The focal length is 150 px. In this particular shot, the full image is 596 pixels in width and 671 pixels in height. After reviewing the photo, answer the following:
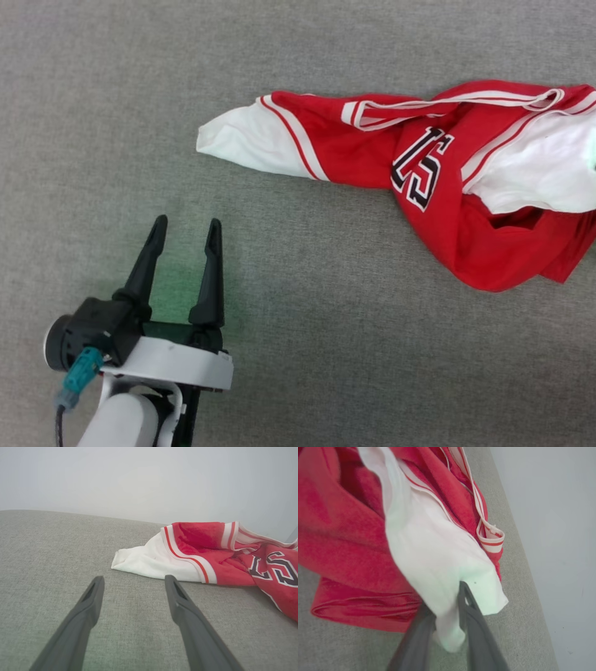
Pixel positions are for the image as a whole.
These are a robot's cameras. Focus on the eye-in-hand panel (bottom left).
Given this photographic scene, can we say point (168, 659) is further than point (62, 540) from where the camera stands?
No

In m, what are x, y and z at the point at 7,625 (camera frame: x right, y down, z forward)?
(-0.130, 0.061, 0.126)

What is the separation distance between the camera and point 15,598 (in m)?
0.145

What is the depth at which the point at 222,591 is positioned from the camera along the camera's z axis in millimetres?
202

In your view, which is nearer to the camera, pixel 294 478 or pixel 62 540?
pixel 62 540

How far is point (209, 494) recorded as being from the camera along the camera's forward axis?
1.535 feet

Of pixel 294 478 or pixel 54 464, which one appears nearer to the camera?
pixel 54 464

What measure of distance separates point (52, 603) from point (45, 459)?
0.406m

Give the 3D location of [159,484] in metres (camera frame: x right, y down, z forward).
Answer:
(0.028, -0.213, 0.433)

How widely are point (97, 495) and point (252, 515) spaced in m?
0.512

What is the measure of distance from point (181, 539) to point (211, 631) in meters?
0.150

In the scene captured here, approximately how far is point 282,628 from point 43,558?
0.303m

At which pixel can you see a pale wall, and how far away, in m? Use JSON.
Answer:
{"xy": [125, 478], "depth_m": 0.410}

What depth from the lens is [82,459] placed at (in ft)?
1.214

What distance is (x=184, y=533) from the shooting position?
20.1cm

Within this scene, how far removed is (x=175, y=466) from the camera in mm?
410

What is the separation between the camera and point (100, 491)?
424 millimetres

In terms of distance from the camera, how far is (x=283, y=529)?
582mm
